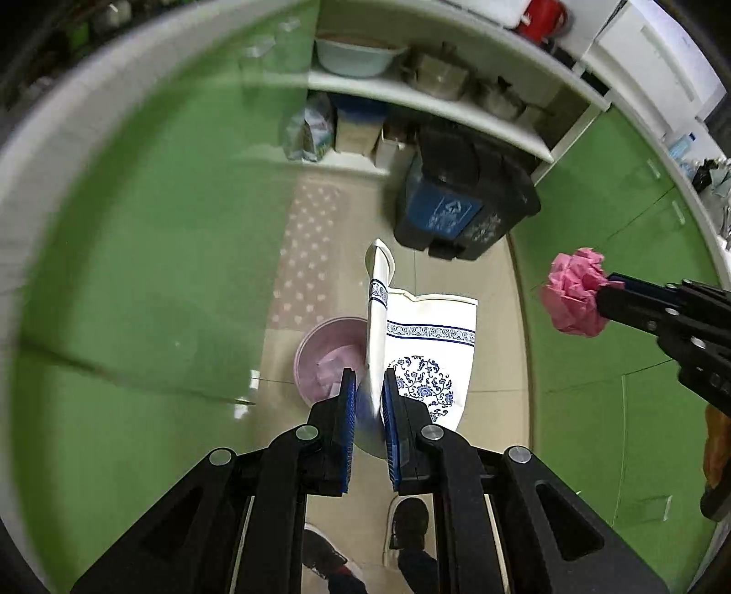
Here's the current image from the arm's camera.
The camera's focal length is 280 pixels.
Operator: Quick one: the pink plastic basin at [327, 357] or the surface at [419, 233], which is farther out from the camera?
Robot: surface at [419, 233]
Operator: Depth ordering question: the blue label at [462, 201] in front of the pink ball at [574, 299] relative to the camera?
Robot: Nope.
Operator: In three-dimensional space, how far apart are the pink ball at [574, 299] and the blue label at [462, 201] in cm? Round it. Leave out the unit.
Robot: 68
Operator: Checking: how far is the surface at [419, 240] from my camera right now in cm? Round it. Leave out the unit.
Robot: 95
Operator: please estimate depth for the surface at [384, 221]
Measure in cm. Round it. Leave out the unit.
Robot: 102
